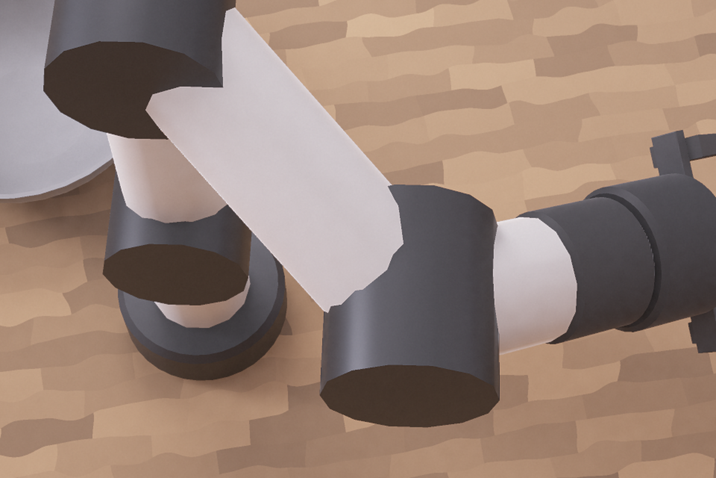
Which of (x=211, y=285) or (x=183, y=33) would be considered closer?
(x=183, y=33)

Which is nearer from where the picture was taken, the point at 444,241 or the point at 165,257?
the point at 444,241

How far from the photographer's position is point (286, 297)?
35.01 inches

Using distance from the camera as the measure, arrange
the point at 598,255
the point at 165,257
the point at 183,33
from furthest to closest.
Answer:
the point at 165,257 → the point at 598,255 → the point at 183,33

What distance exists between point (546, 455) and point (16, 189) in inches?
14.63

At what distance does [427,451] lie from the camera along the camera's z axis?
86.5 centimetres

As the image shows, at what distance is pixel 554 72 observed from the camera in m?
0.983

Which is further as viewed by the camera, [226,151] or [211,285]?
[211,285]

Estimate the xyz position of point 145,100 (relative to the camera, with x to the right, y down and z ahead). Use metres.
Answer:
(-0.089, -0.058, 0.612)

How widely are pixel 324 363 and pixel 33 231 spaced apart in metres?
0.369

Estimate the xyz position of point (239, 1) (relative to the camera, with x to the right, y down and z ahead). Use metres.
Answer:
(-0.082, -0.164, 1.010)

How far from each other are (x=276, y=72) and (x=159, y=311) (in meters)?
0.289

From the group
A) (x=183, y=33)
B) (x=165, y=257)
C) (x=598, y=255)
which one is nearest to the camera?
(x=183, y=33)

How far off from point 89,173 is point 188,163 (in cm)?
20.9

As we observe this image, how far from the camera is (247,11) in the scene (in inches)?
39.62

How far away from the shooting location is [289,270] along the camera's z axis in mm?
634

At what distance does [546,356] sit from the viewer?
89.1 cm

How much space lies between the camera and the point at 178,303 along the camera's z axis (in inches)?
31.53

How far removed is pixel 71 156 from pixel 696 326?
0.429 metres

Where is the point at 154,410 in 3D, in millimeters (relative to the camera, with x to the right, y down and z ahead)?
(-123, 103, 877)

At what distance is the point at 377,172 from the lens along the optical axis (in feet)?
2.068

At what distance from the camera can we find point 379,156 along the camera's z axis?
95.5 cm

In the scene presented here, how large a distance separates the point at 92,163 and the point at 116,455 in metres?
0.192
